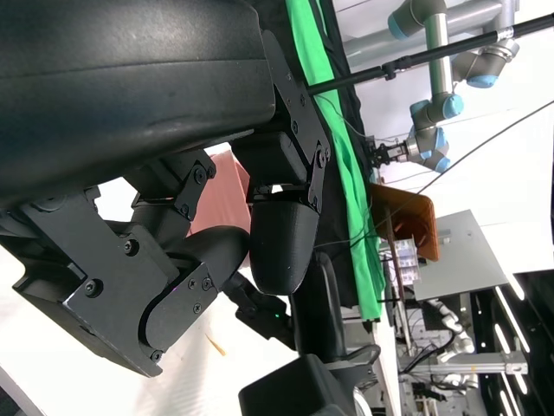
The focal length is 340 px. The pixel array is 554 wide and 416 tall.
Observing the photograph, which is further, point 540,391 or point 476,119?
point 540,391

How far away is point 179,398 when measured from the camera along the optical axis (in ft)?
0.997

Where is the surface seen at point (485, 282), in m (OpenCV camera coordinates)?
(0.863, 0.315, 1.444)

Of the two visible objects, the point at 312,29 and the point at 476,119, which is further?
the point at 476,119

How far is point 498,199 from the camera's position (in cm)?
217.9

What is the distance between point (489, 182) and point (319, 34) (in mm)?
1735

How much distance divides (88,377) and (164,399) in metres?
0.082

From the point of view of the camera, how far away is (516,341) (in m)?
3.453

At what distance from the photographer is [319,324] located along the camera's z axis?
25.7 cm

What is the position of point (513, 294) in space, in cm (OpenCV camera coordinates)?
(239.0, 88.9, 349.9)

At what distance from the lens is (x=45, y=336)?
0.676 ft

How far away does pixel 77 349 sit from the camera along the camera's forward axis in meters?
0.223

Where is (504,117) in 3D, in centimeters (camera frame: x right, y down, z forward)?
(129.2, -52.6, 197.4)

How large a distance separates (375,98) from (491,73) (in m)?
0.785

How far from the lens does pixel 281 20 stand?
0.819 meters

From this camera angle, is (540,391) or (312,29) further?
(540,391)

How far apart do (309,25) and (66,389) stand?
884 mm

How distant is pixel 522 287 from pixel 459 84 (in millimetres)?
2614

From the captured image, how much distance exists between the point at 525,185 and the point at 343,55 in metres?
1.530

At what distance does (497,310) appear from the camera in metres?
3.571

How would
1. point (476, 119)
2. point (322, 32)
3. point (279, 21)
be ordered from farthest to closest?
point (476, 119) > point (322, 32) > point (279, 21)

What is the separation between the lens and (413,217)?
124.7 centimetres

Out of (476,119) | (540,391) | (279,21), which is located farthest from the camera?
(540,391)
